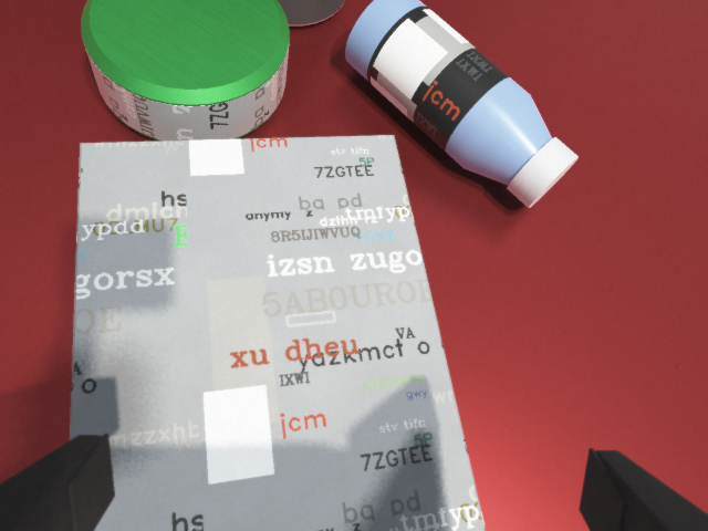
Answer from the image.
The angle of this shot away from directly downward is 27 degrees.
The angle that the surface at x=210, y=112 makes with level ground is 90 degrees.
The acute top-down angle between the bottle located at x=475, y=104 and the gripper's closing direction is 44 degrees.
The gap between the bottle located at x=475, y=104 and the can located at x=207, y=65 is 27 millimetres.
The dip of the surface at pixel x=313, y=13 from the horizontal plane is 90 degrees.
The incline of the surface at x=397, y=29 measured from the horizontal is 30 degrees.
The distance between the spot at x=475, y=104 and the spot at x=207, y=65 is 111 millimetres.
